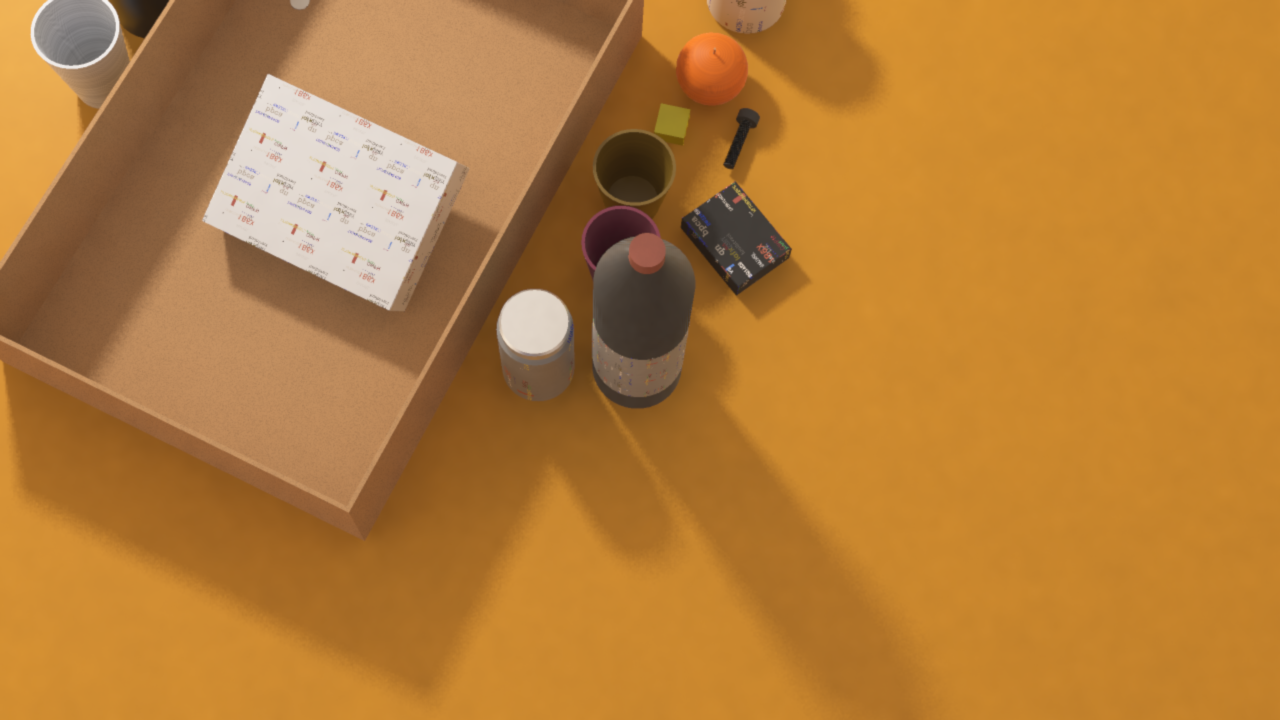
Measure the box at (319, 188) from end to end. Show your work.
True size: about 21.5 cm
Opposite edges: (234, 148), (435, 242)
Size in the image = sqrt((435 - 234)^2 + (242 - 148)^2) = 222 px
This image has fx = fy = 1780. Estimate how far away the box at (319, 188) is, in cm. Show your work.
Depth = focal length * true size / size in the image = 1780 * 21.5 / 222 = 172.4 cm
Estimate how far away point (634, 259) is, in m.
1.46
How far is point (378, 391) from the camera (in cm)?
173.6
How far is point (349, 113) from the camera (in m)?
1.71
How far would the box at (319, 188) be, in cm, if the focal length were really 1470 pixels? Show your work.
Depth = focal length * true size / size in the image = 1470 * 21.5 / 222 = 142.4 cm
